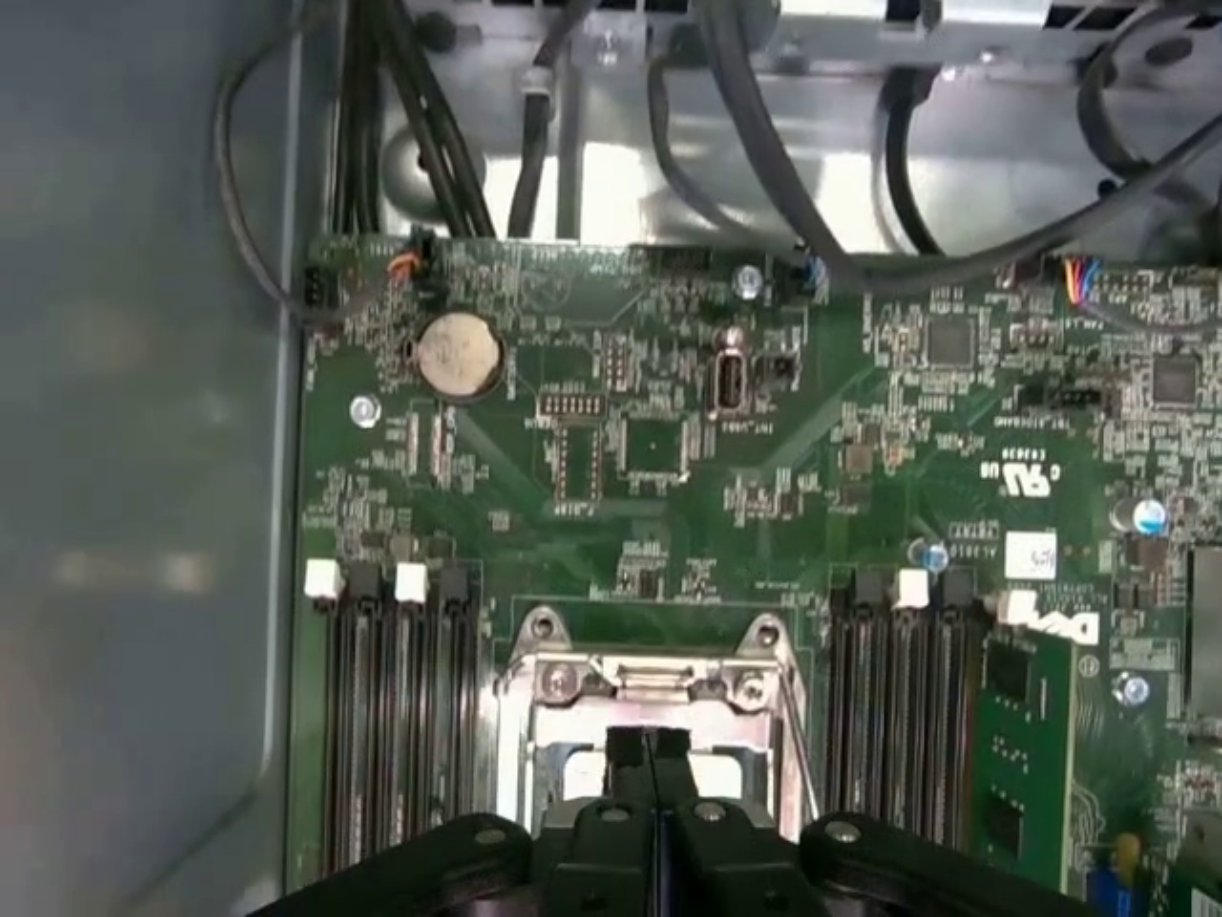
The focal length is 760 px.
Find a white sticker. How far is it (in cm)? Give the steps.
Pixel: (1028, 549)
Endpoints: (1005, 555), (1056, 555)
Size in the image = 1056 - 1005 = 51 px
Actual size ≈ 1.3 cm
Depth = focal length · actual size / size in the image = 760 · 1.3 / 51 = 19.4 cm
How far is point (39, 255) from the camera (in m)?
0.102
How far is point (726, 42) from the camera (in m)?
0.123
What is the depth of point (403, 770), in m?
0.187
